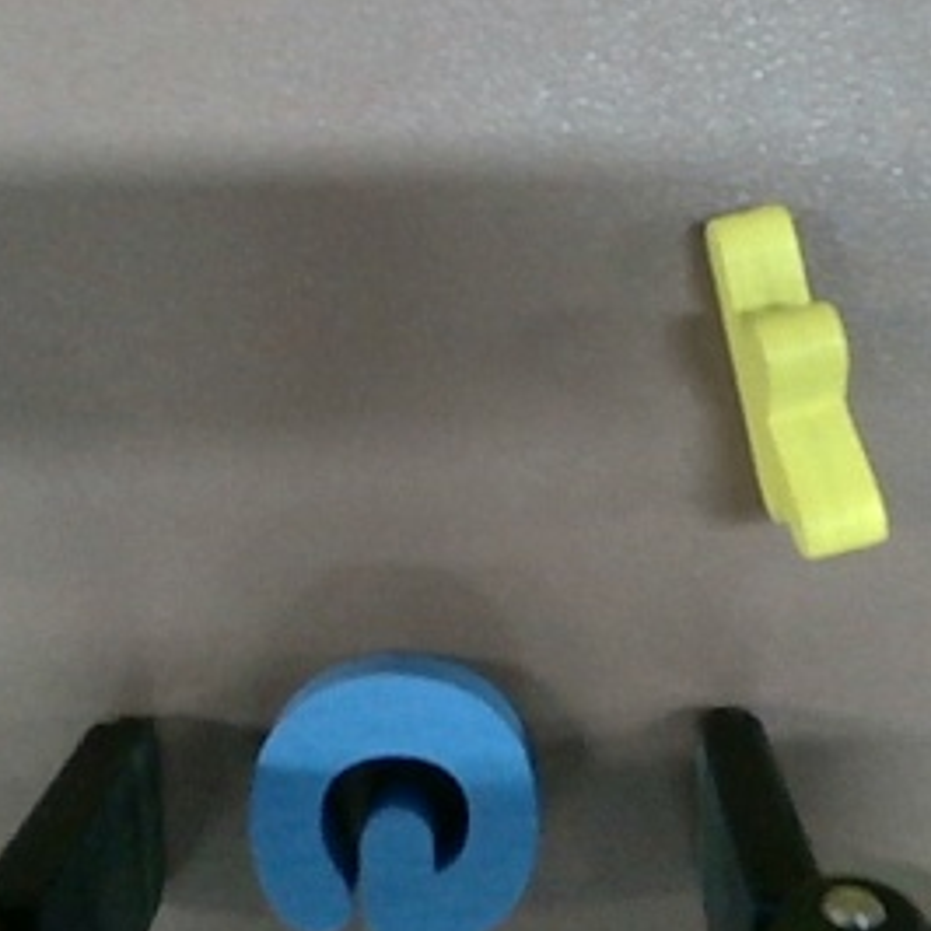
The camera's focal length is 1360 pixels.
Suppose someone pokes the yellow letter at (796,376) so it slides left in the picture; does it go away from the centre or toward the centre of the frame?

toward the centre

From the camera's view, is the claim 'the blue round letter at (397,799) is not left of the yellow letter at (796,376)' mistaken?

yes

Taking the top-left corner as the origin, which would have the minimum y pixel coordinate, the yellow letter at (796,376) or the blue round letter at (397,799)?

the yellow letter

